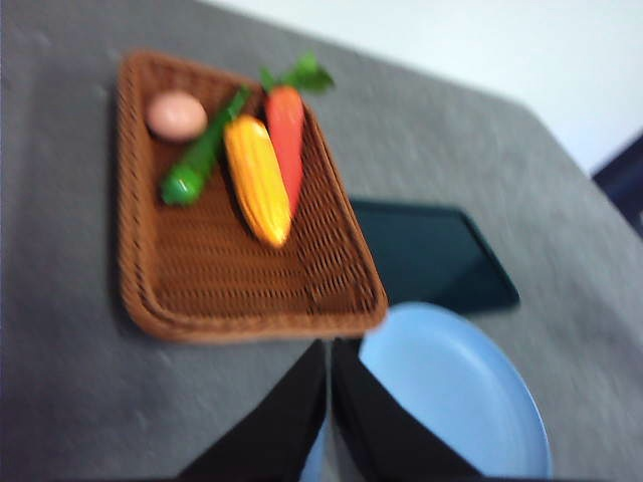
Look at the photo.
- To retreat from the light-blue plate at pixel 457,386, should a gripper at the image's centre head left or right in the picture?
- left
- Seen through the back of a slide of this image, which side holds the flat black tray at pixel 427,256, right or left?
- left
